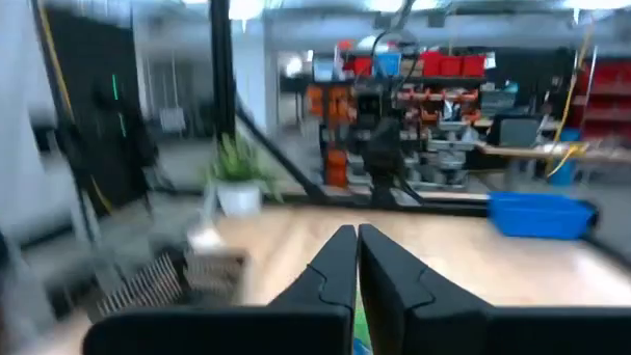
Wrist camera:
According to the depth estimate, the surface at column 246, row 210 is 0.72 metres from the camera.
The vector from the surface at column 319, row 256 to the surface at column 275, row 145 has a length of 0.71 metres.
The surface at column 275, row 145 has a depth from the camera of 0.78 metres.
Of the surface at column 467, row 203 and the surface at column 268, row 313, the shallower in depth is the surface at column 268, row 313.
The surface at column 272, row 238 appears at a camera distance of 0.61 metres.
